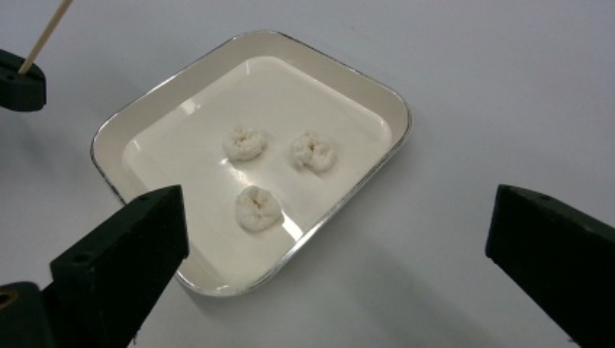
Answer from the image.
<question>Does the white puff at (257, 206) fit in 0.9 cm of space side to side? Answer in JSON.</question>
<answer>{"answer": false}</answer>
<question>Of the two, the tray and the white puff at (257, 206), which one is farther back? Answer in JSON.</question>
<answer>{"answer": "tray"}</answer>
